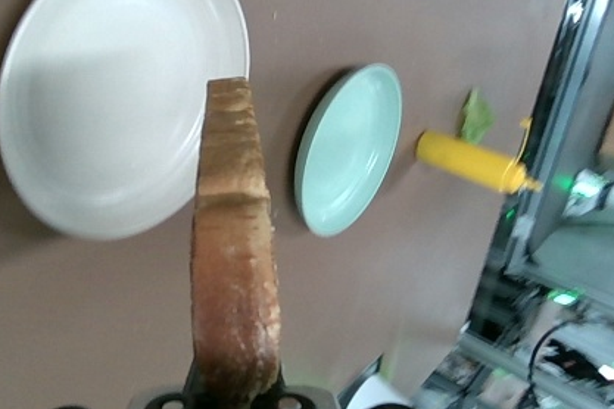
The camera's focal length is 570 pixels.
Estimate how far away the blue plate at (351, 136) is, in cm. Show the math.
Physical span ≈ 20.3 cm
Edges: (313, 231), (380, 65)
Span in the image = √((380 - 313)² + (231 - 65)²) = 179 px
Depth = focal length × physical span / span in the image = 570 × 20.3 / 179 = 64.6 cm
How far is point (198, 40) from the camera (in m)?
0.422
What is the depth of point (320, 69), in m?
0.590
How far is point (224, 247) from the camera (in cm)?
11.8
